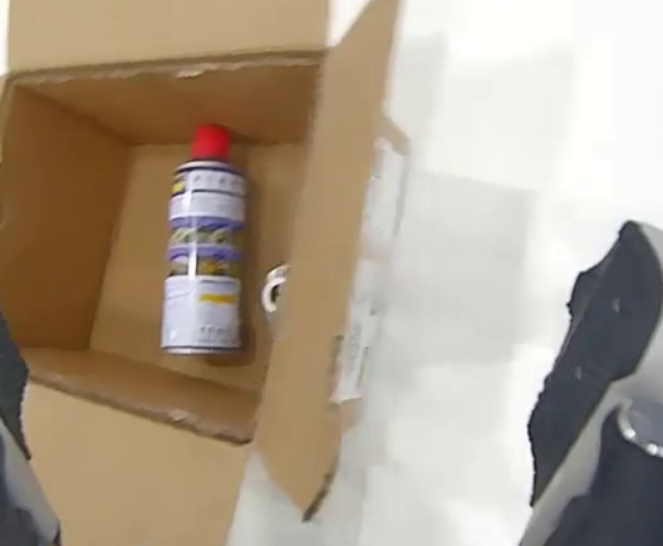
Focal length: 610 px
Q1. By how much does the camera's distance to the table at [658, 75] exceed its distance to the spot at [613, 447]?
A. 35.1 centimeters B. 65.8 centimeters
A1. A.

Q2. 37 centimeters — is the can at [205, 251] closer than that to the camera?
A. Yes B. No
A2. B.

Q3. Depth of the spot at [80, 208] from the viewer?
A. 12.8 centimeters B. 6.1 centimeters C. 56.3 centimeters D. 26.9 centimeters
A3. C.

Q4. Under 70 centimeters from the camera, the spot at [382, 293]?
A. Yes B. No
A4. A.

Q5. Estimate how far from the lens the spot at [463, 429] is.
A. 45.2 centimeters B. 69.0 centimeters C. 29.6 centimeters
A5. A.

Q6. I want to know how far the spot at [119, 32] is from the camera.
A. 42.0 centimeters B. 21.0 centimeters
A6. A.

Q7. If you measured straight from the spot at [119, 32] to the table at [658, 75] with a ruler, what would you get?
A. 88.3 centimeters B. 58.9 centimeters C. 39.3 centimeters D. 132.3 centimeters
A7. C.

